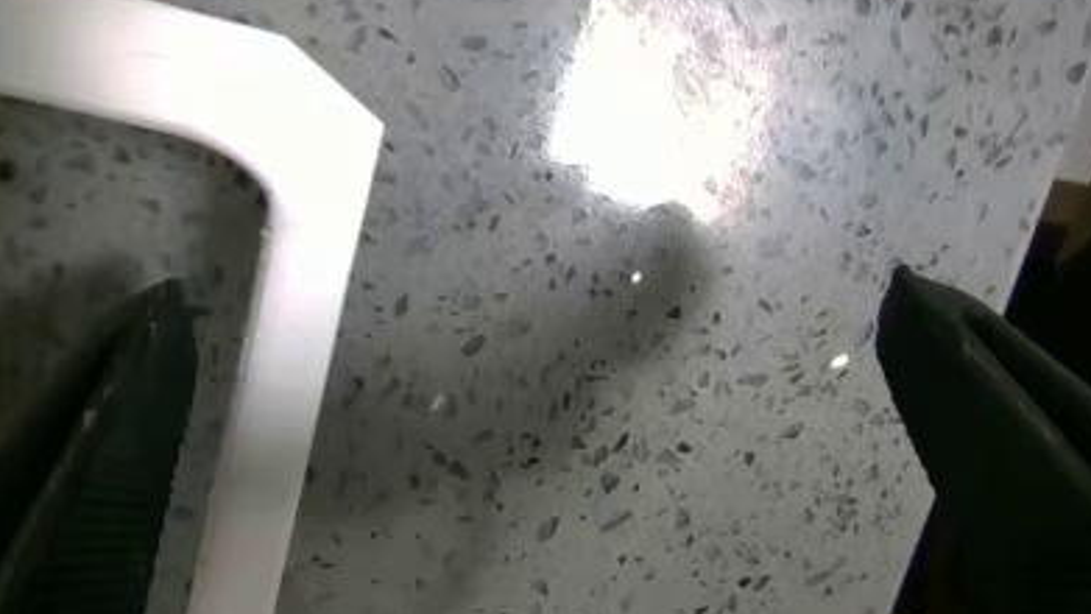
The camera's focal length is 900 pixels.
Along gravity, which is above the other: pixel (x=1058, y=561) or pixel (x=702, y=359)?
pixel (x=1058, y=561)
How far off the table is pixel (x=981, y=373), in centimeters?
approx. 6.6 cm
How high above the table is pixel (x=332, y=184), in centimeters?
approx. 2.9 cm
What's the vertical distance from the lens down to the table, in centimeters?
approx. 14.7 cm
